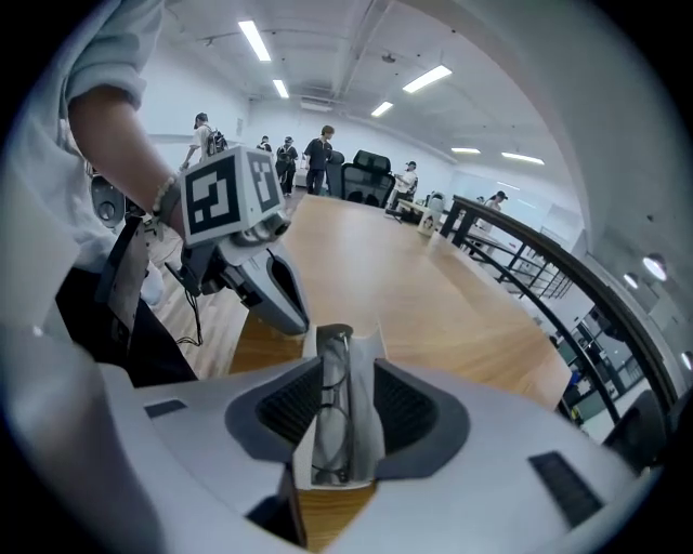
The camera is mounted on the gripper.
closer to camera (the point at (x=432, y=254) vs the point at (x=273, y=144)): point at (x=432, y=254)
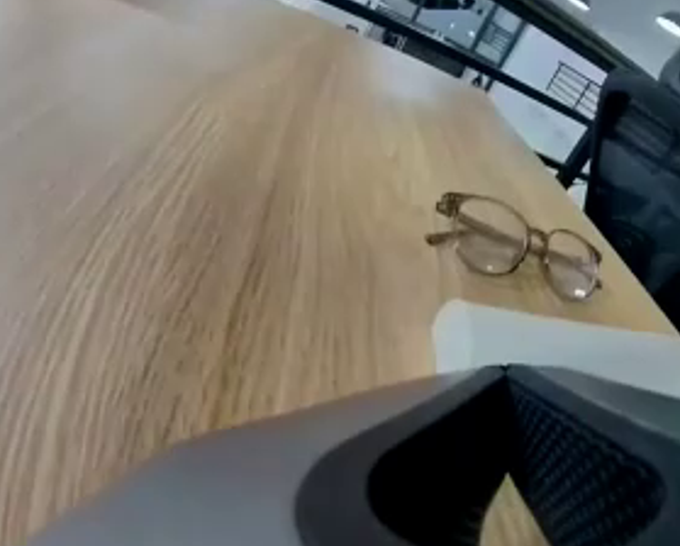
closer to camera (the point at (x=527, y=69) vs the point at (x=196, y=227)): point at (x=196, y=227)
